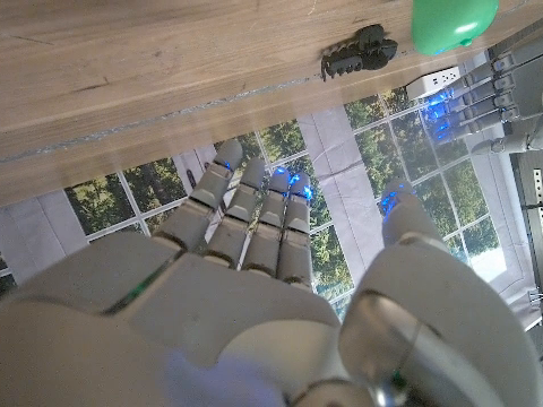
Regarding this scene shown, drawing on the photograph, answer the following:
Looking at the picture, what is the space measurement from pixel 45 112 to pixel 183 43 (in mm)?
155

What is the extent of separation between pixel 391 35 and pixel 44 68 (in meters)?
0.389

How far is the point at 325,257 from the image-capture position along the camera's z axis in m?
0.684

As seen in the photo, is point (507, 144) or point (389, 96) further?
point (389, 96)

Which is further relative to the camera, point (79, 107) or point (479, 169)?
point (479, 169)

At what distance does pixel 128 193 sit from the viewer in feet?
1.994

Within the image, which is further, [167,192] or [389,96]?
[389,96]

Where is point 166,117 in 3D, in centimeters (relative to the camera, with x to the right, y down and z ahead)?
(-14.4, -11.1, 37.5)

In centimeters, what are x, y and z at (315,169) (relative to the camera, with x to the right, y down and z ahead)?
(12.1, -8.6, 68.2)

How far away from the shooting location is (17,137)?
30.0cm

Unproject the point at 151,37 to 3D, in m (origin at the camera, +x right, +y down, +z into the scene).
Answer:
(-0.092, -0.118, 0.211)

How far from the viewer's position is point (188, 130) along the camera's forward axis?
1.539ft

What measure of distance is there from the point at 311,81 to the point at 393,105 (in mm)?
425

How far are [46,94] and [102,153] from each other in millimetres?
207

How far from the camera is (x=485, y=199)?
2.555 feet

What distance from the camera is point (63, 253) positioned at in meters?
0.589

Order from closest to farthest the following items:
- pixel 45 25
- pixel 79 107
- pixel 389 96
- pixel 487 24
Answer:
pixel 45 25 < pixel 487 24 < pixel 79 107 < pixel 389 96

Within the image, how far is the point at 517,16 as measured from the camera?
450 mm

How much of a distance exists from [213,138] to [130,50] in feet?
1.204

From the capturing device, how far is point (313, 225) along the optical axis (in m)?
0.680

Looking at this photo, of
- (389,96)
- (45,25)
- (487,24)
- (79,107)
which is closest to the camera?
(45,25)

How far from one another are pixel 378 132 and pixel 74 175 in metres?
0.723

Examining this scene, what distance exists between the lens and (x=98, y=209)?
59.8cm
